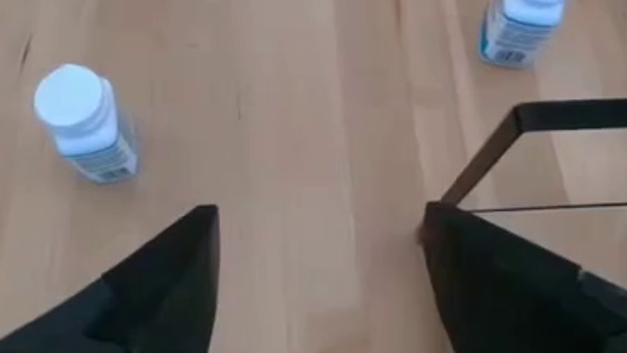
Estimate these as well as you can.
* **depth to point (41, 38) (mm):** 406
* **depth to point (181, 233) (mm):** 90
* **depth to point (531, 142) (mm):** 386
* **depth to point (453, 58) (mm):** 408
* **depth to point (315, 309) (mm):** 345
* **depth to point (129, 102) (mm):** 390
